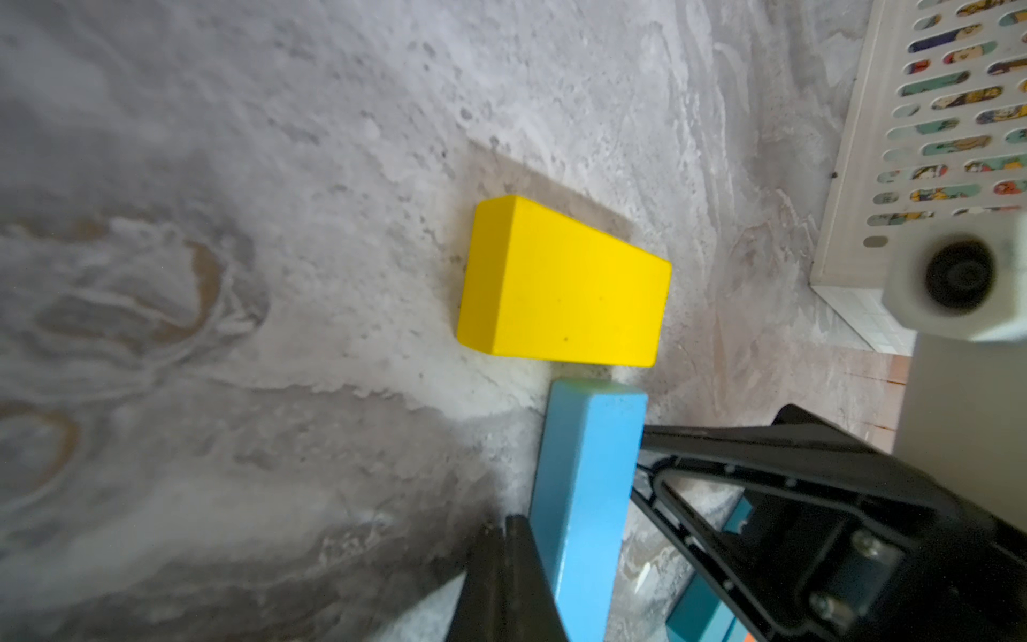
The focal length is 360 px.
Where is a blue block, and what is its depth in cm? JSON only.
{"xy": [597, 411], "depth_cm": 9.0}
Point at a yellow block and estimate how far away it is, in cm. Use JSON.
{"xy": [565, 292], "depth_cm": 8.0}
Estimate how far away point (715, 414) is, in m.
0.173
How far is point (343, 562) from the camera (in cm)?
7.4
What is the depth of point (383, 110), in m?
0.066
